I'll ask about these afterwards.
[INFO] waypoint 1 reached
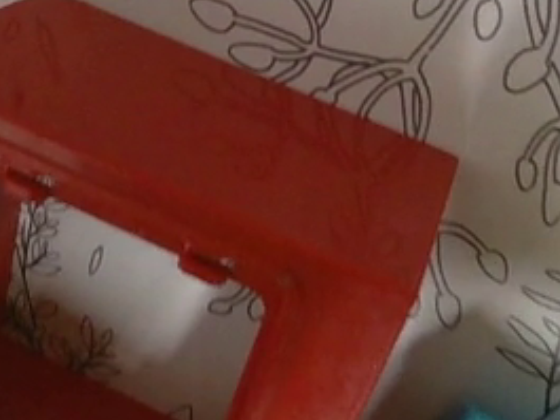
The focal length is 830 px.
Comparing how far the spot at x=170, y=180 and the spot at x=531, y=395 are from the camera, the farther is the spot at x=531, y=395.
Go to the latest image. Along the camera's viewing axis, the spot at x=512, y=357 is eleven centimetres out.
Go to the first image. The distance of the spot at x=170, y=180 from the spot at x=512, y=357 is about six centimetres.
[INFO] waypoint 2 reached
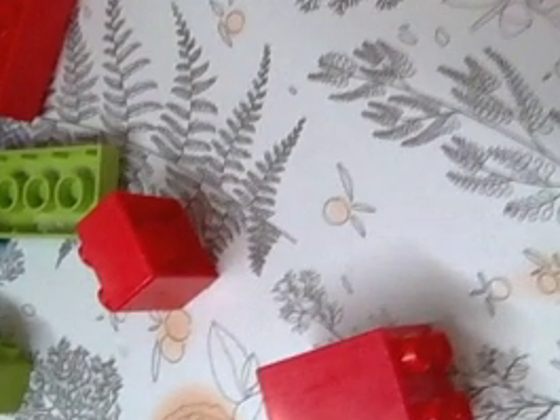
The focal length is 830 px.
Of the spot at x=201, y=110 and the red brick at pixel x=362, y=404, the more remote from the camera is the spot at x=201, y=110.
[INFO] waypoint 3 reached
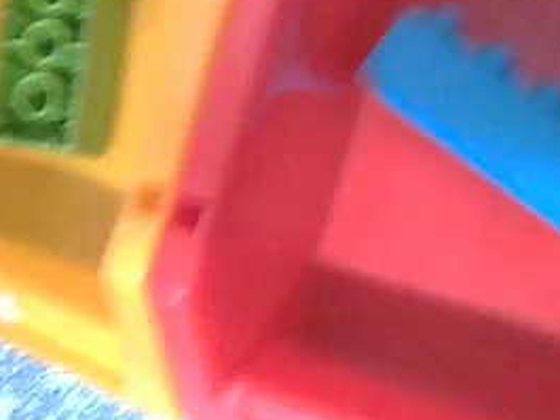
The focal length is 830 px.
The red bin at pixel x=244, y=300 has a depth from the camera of nineteen centimetres.
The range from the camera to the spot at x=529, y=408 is twenty-one centimetres.
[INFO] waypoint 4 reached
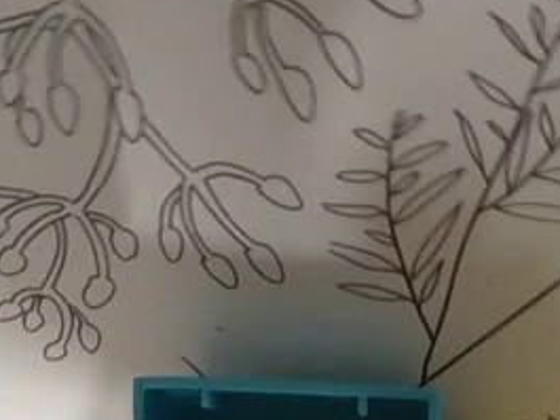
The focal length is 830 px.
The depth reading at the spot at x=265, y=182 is eight centimetres.
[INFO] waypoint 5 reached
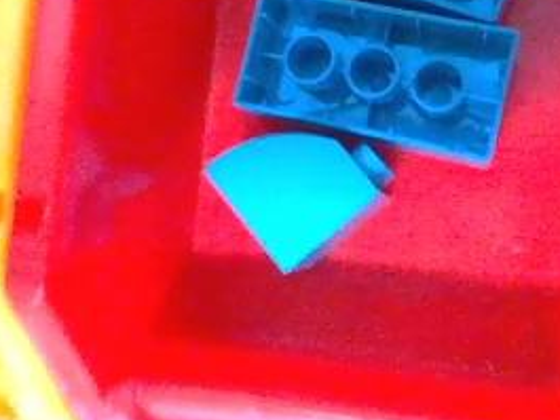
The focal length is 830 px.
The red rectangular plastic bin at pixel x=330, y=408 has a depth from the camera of eighteen centimetres.
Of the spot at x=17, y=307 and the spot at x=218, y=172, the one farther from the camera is the spot at x=218, y=172.
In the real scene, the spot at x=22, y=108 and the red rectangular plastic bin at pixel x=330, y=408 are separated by nine centimetres, point to point.
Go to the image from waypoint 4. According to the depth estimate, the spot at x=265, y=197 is nine centimetres from the camera.
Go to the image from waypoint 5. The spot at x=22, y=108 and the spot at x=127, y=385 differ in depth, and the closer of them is the spot at x=22, y=108.
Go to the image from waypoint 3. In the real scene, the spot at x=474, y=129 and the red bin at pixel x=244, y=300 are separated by seven centimetres, point to point.
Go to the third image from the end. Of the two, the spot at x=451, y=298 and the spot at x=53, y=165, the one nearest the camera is the spot at x=451, y=298.
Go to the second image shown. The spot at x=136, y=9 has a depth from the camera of twenty-nine centimetres.
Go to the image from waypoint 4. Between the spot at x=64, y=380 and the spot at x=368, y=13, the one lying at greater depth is the spot at x=64, y=380.
